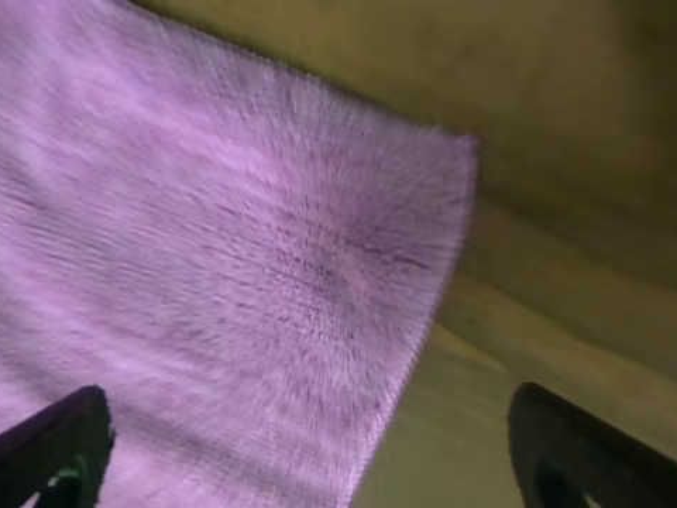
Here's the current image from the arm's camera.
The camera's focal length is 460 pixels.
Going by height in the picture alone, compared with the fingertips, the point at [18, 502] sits lower.
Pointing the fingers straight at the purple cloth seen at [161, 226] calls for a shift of 49 millimeters left and 13 millimeters up.
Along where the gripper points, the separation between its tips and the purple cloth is 76 millimeters.
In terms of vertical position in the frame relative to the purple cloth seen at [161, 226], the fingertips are further down.
